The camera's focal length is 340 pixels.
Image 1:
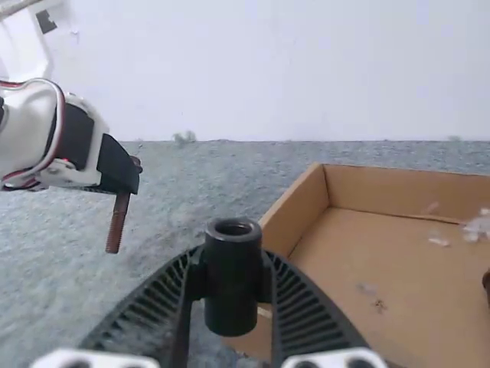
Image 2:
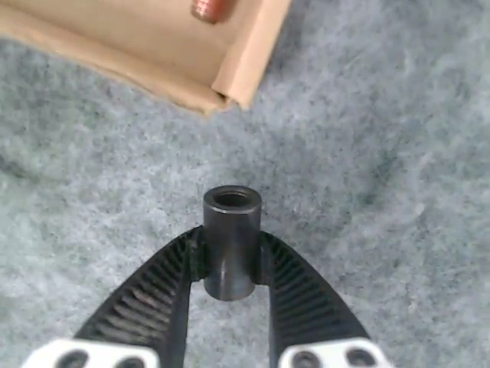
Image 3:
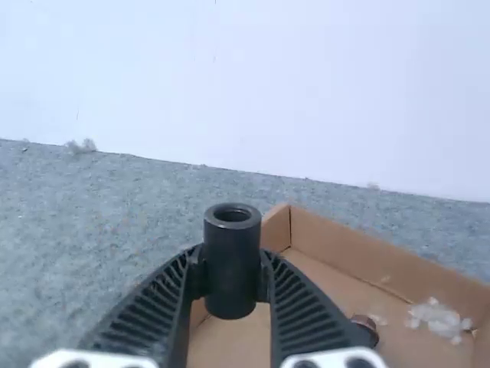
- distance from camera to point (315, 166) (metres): 0.378
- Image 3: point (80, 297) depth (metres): 0.245
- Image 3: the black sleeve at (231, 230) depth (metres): 0.104
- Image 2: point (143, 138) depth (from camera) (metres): 0.119
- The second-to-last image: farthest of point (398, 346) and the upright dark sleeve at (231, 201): point (398, 346)
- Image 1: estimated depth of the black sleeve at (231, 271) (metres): 0.107
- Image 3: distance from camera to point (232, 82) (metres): 0.360
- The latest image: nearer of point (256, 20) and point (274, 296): point (274, 296)
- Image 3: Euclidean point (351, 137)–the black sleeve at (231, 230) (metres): 0.275
